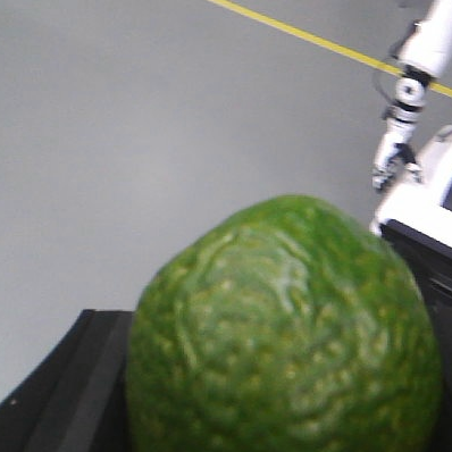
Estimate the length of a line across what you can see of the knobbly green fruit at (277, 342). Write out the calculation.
Actual size ≈ 5.3 cm
Edges: (130, 342), (435, 342)
Size in the image = 435 - 130 = 305 px
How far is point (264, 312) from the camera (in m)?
0.087
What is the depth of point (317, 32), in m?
2.693
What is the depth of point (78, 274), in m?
1.535
